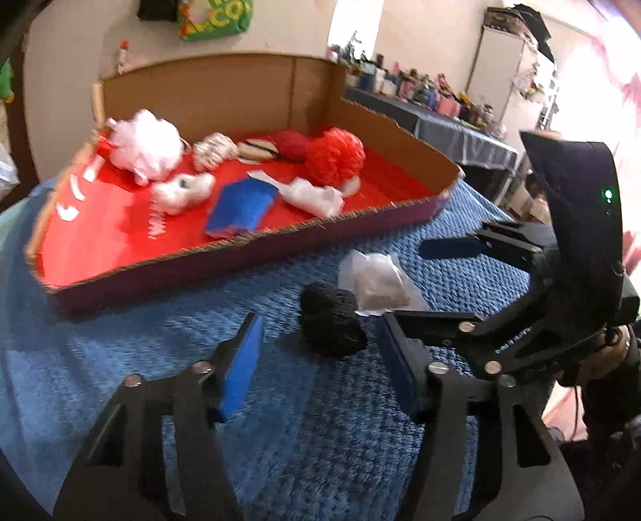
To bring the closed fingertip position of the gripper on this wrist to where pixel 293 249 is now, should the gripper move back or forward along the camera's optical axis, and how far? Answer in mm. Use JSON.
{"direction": "forward", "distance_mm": 38}

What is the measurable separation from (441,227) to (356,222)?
0.134 m

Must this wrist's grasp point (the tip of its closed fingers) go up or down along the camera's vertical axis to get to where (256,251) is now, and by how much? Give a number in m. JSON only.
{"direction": "up", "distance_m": 0.037}

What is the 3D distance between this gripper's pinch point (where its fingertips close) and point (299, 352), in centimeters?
2.3

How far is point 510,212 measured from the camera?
2070mm

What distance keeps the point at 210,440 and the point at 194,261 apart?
101 mm

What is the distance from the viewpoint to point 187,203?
0.190 m

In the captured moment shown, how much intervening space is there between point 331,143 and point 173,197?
0.153 metres

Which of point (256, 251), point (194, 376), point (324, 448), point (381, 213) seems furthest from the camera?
point (381, 213)

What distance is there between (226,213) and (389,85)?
4.706ft

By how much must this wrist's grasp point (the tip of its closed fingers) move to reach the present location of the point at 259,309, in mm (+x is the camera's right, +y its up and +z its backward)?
(-36, 1, -17)

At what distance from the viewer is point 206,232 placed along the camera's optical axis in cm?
17.1

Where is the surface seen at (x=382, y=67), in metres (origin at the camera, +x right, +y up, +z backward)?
(0.387, 1.138, -1.137)

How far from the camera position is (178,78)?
220mm

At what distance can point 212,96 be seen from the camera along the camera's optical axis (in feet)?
0.866

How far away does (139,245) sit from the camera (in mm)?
159

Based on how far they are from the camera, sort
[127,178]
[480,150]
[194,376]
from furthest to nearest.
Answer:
[480,150]
[127,178]
[194,376]

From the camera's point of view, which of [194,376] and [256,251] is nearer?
[194,376]

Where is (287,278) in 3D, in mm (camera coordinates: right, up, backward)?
(-21, -15, -168)

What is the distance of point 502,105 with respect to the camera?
1.206m

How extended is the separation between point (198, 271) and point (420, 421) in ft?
0.445

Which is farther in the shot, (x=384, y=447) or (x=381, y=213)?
(x=381, y=213)

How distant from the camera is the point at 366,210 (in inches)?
6.51

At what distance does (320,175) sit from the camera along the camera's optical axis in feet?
0.808

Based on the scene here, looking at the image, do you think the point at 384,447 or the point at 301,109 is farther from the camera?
the point at 301,109

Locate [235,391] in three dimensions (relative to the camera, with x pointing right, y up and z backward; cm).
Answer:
(-2.9, -4.7, -7.4)

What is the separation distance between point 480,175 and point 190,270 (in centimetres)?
186.5
